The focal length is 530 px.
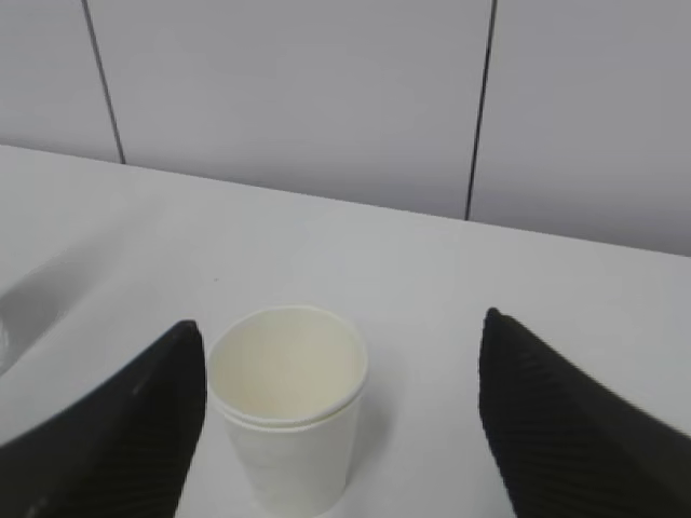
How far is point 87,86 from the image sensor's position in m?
0.594

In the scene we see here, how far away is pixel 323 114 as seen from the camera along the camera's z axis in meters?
0.535

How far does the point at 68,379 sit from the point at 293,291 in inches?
6.51

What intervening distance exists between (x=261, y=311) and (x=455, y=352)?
157 millimetres

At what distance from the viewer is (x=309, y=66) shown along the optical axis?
51.4 cm

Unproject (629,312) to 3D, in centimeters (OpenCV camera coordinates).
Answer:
(21.2, 5.5, 40.2)

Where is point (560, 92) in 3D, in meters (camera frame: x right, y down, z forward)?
(0.185, -0.128, 0.464)

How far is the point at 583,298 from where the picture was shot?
0.416m

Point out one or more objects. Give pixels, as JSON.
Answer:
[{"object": "cup", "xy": [286, 405]}]

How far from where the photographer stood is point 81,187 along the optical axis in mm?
576

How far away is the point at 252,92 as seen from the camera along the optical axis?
0.544 meters

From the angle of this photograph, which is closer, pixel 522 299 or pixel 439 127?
pixel 522 299

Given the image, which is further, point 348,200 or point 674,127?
point 348,200

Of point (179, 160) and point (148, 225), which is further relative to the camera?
point (179, 160)

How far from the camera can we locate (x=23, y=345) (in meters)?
0.377

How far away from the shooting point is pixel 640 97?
0.448 meters

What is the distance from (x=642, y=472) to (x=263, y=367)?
242 mm

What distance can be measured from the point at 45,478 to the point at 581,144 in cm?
49.7
